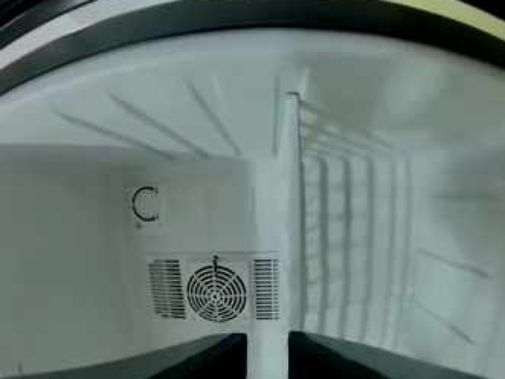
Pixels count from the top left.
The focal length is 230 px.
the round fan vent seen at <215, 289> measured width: 8.4cm.
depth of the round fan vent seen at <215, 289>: 29.1cm.
